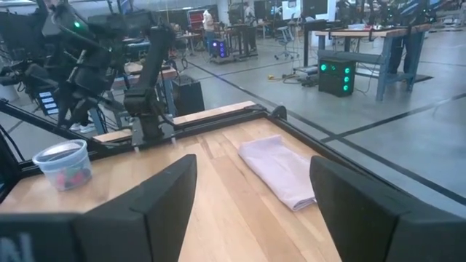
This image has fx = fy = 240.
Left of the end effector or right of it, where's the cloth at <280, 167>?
Right, that's it.
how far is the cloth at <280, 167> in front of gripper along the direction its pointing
Looks like 35.1cm.
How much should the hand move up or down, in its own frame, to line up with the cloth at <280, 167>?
Shift 19.8cm down.
